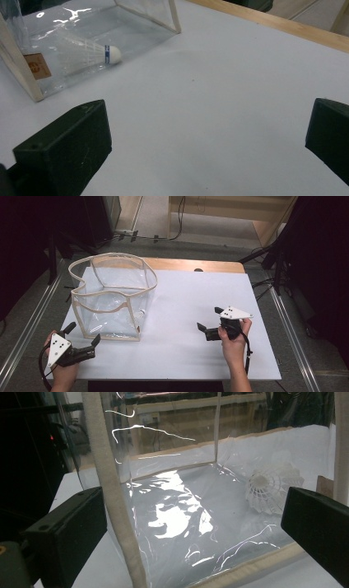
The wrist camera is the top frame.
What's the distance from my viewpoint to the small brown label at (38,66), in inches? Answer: 9.3 inches
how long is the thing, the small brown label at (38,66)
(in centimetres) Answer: 2.9 centimetres
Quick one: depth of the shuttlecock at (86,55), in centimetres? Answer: 27.8 centimetres
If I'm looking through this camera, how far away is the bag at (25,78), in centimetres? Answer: 23.2 centimetres
